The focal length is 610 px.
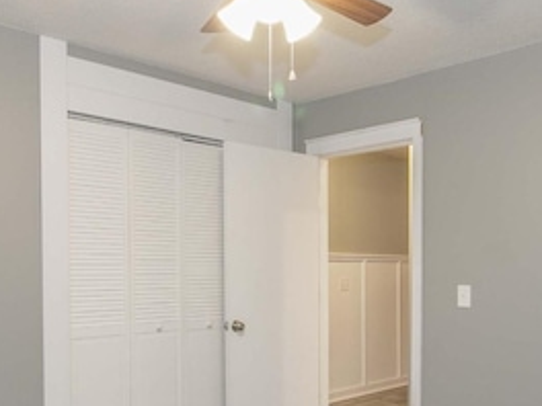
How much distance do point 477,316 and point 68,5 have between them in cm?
249

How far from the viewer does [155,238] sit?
3.58m

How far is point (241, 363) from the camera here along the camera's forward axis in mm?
3586

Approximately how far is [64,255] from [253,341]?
1231 mm

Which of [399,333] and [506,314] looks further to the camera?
[399,333]

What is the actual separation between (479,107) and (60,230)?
89.9 inches

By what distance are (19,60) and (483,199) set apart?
2436 millimetres

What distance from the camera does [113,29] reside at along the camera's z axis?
3.09 metres

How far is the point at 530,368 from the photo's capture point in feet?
9.76

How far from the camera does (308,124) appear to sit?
4237mm

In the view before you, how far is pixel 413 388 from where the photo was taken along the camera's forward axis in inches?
136

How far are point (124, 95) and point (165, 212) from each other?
26.7 inches

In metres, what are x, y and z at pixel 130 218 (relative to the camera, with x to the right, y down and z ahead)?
(-0.78, 0.10, 3.48)

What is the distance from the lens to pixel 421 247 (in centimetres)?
351

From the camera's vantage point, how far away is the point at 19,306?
2923mm

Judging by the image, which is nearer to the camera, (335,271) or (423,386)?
(423,386)

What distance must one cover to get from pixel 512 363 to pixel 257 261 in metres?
1.59

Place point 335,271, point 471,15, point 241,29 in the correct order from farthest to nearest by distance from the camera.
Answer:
1. point 335,271
2. point 471,15
3. point 241,29

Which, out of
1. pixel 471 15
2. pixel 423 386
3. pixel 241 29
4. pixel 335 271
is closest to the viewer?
pixel 241 29

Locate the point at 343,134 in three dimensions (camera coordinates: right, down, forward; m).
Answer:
(0.48, -0.42, 4.00)

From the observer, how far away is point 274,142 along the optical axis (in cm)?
419

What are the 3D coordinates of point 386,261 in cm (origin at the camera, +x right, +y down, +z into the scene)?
(117, 60, 602)

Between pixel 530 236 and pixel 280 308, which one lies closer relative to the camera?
pixel 530 236
